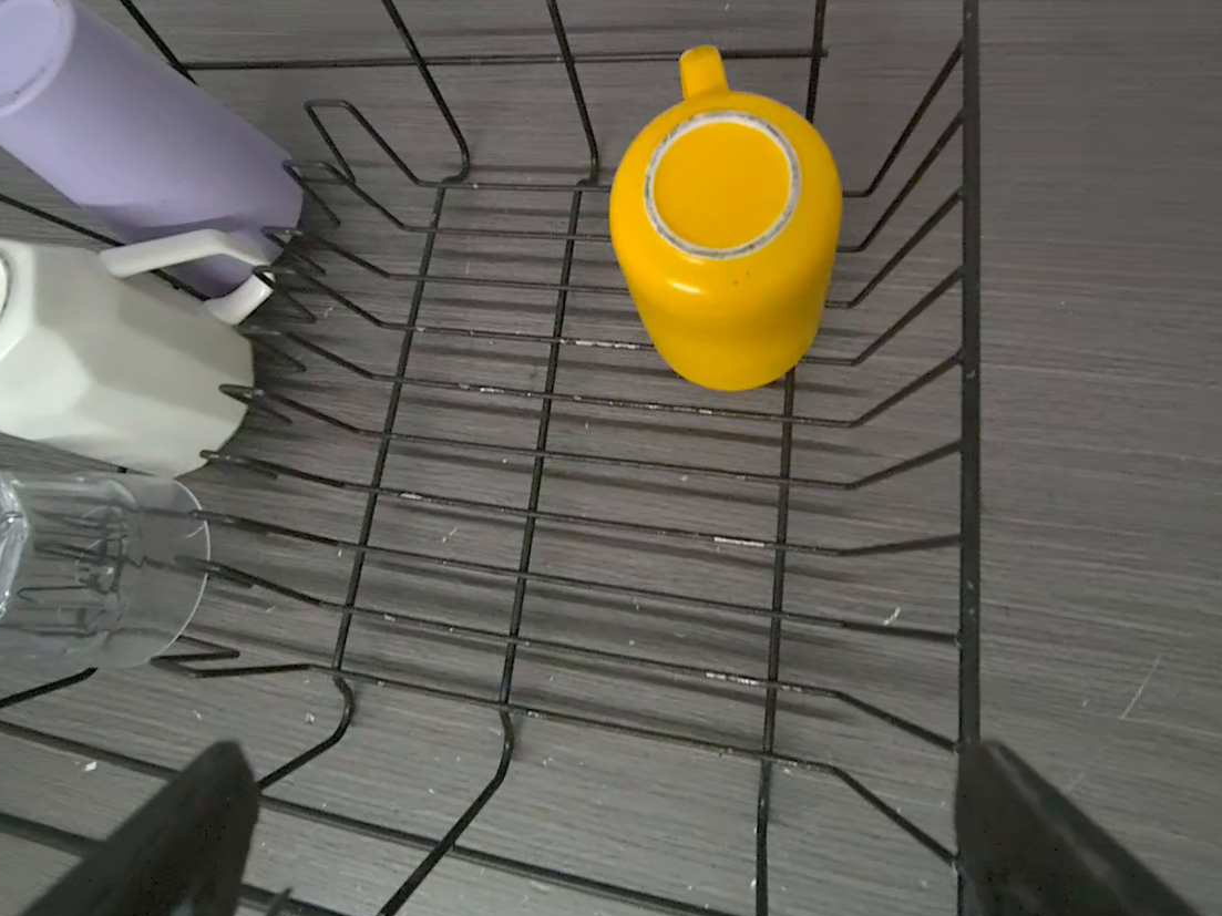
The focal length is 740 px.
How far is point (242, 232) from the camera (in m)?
0.357
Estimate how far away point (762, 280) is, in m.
0.240
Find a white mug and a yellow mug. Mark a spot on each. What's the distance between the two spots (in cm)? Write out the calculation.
White mug: pixel (61, 348), depth ≈ 28.1 cm
Yellow mug: pixel (726, 186), depth ≈ 24.8 cm
Offset across the image ≈ 25.1 cm
Depth offset = 28.1 - 24.8 = 3.3 cm
Total distance = √(offset across the image² + depth offset²) = √(25.1² + 3.3²) = 25.3 cm
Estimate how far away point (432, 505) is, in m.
0.359
